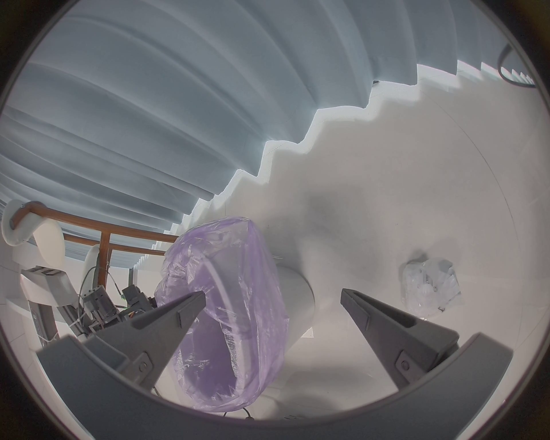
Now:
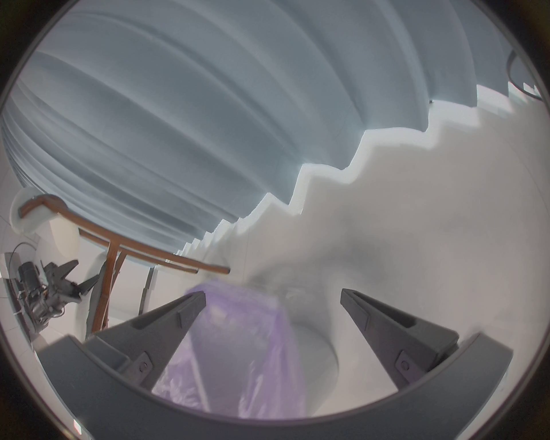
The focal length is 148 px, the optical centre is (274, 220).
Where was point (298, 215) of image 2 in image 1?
[266, 184]
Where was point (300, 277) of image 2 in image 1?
[273, 231]
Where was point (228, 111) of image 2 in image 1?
[200, 100]
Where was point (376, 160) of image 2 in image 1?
[327, 133]
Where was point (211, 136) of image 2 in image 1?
[189, 122]
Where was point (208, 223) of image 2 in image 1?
[186, 205]
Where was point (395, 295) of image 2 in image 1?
[346, 231]
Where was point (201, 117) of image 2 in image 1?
[179, 107]
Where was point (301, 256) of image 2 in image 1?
[272, 215]
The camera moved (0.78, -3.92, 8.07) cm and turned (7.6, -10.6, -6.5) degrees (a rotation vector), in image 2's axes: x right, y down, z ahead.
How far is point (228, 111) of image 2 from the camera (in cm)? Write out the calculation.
In image 1: (200, 100)
Lens distortion: too large to triangulate
Depth: about 27.2 cm
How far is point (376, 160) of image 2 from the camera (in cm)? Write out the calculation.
In image 1: (327, 133)
Lens distortion: too large to triangulate
Depth: about 29.9 cm
